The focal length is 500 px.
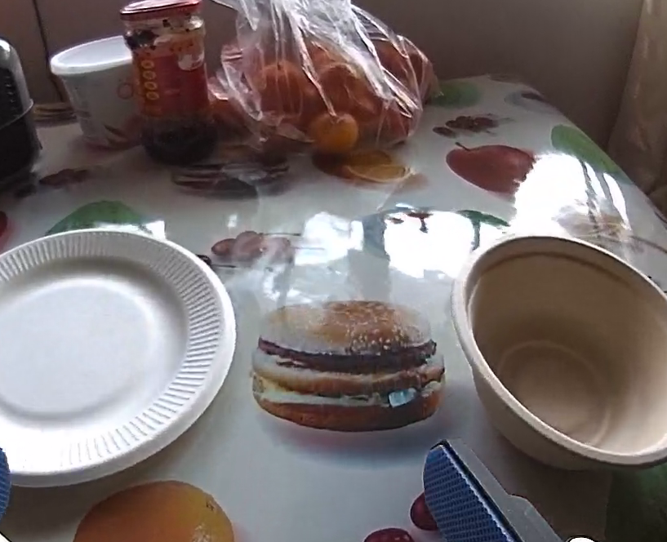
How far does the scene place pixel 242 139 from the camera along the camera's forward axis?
428 mm

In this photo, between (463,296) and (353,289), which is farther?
(353,289)

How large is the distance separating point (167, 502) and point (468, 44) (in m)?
0.619

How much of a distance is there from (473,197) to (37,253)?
308 millimetres

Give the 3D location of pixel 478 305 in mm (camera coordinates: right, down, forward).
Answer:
(66, 15, 222)

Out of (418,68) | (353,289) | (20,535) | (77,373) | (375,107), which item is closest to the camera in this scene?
(20,535)

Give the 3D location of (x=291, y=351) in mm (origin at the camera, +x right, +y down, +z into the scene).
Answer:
(-21, 40, 247)

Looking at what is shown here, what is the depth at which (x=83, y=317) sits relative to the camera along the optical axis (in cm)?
25.3

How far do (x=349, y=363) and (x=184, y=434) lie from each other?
0.086 m

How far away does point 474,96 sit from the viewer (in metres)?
0.531

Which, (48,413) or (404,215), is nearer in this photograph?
(48,413)

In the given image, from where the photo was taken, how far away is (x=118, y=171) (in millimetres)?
389

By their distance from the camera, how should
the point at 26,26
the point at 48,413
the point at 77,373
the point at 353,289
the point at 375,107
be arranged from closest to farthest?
1. the point at 48,413
2. the point at 77,373
3. the point at 353,289
4. the point at 375,107
5. the point at 26,26

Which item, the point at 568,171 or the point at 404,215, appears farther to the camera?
the point at 568,171

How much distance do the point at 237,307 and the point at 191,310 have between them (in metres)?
0.026

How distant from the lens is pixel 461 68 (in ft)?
2.003

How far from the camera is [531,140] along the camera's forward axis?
0.443 metres

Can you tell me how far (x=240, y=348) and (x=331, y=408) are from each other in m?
0.058

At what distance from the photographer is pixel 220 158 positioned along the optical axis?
0.407 m

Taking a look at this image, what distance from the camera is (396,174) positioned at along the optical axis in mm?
393

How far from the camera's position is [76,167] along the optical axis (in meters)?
0.400

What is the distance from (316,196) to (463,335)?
20.0cm

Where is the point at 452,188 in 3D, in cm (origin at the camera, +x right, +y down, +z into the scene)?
(9.4, -6.3, 38.0)
